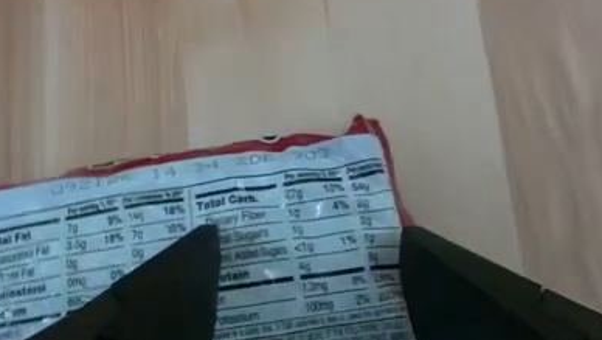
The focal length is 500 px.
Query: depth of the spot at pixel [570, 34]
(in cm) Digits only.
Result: 13.9
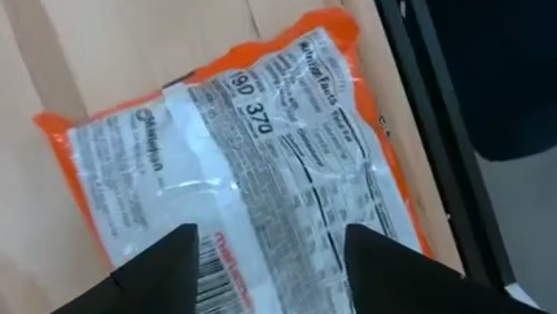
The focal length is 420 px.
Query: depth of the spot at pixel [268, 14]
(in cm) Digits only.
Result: 17.9
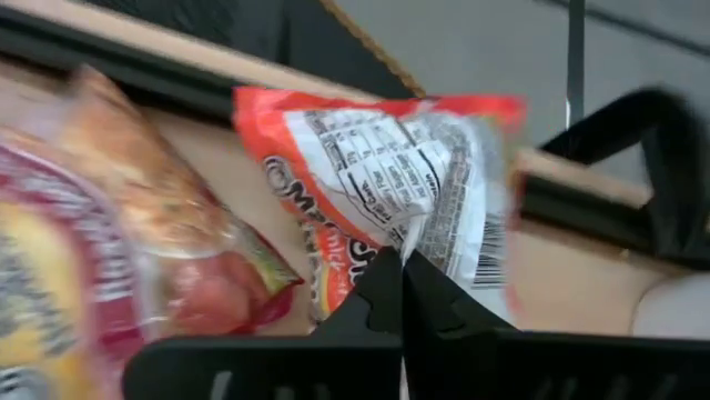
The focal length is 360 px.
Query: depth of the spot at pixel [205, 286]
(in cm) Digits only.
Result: 12.4
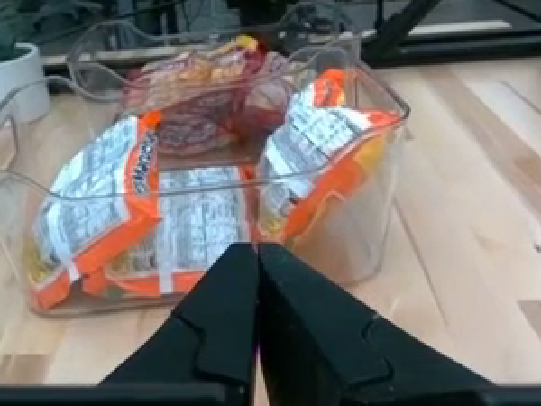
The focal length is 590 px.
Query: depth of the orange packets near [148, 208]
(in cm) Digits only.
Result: 35.0
